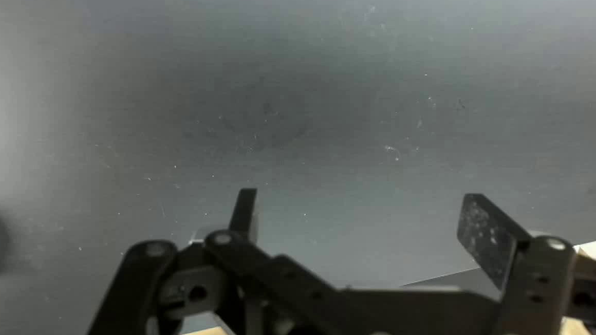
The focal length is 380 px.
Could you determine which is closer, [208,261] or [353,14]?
[208,261]

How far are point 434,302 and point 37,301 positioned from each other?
799 millimetres

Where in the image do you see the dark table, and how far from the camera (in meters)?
(319, 104), 0.530 meters

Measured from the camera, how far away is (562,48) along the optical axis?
518 millimetres

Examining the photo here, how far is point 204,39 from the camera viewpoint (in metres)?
0.474

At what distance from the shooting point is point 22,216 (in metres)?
0.583

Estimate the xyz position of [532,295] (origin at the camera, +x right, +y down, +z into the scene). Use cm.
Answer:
(5.3, 2.9, 8.8)

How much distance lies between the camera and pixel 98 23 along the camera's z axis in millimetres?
454

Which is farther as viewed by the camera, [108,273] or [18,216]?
[108,273]

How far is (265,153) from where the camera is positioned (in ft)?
1.843

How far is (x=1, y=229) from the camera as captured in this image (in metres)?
0.592

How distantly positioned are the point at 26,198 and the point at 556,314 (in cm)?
67.6

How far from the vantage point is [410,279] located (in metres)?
0.724

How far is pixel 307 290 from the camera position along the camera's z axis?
0.087 meters

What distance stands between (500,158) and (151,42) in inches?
21.20

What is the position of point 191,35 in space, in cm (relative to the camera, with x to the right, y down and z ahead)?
(-13.4, -16.6, 47.0)

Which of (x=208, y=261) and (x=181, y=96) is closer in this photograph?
(x=208, y=261)

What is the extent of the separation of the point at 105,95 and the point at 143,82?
0.183 ft
